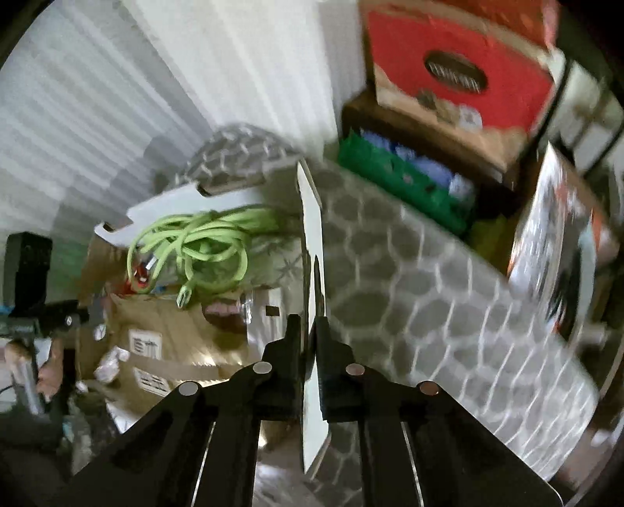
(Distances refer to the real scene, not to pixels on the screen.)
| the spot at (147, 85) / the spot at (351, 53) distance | 423 mm |
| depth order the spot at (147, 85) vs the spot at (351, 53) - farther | the spot at (351, 53) |
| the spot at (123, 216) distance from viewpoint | 403 mm |
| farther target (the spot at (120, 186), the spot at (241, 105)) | the spot at (120, 186) |
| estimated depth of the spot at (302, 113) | 387 mm |
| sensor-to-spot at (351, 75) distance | 436 mm |
